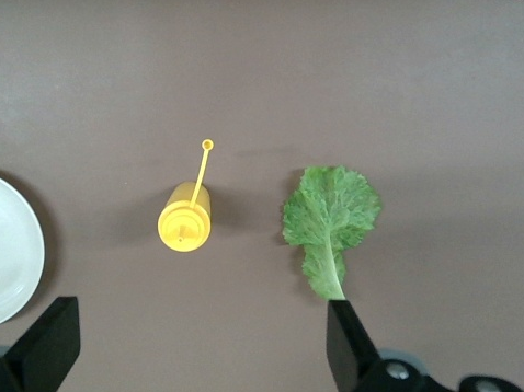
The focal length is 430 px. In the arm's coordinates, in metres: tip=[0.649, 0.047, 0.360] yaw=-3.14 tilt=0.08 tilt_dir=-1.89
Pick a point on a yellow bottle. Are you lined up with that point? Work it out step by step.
Yellow bottle: at (185, 220)
Spot straight below the gripper: (216, 192)
Error right in the picture: about -0.026 m
Error up in the picture: about -0.005 m
Picture right, in the arm's axes = (cos(yaw), sin(yaw)) = (cos(-3.14), sin(-3.14)) = (-1.000, -0.002)
Picture up, in the arm's axes = (-sin(yaw), cos(yaw)) = (0.002, -1.000)
Move = error right * picture right + error up * picture up = -0.026 * (-1.000, -0.002) + (-0.005) * (0.002, -1.000) = (0.026, 0.005) m
Target = tip + move = (0.649, 0.047) + (0.026, 0.005) = (0.675, 0.052) m
Distance to move = sqrt(0.026^2 + 0.005^2) = 0.026 m
Lined up (within 0.02 m)? 0.026 >= 0.02, so no
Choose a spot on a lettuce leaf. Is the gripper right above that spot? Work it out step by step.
Lettuce leaf: at (330, 220)
Spot straight below the gripper: (216, 192)
Error right in the picture: about 0.137 m
Error up in the picture: about -0.033 m
Picture right, in the arm's axes = (cos(yaw), sin(yaw)) = (cos(-3.14), sin(-3.14)) = (-1.000, -0.002)
Picture up, in the arm's axes = (-sin(yaw), cos(yaw)) = (0.002, -1.000)
Move = error right * picture right + error up * picture up = 0.137 * (-1.000, -0.002) + (-0.033) * (0.002, -1.000) = (-0.137, 0.033) m
Target = tip + move = (0.649, 0.047) + (-0.137, 0.033) = (0.512, 0.080) m
Distance to move = sqrt((-0.137)^2 + 0.033^2) = 0.141 m
Lined up (within 0.02 m)? 0.141 >= 0.02, so no
